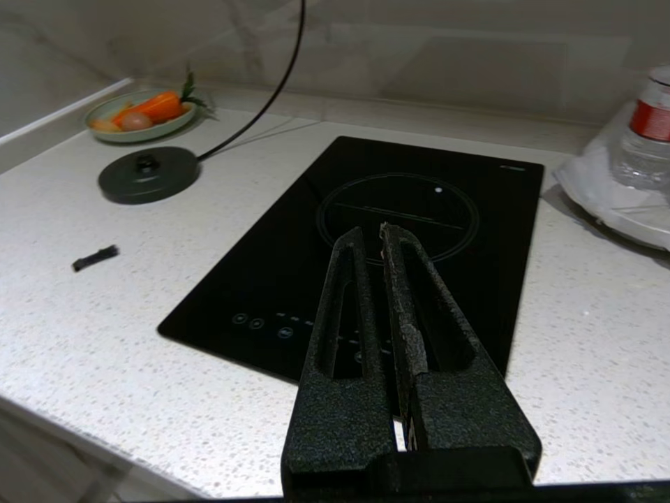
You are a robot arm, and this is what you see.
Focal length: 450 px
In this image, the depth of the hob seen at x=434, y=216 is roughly 20.8 in.
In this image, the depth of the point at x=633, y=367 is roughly 14.2 in.
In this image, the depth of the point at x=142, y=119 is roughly 29.4 in.
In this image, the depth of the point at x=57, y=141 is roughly 30.4 in.
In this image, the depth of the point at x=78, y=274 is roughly 19.8 in.
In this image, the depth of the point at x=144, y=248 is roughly 20.9 in.
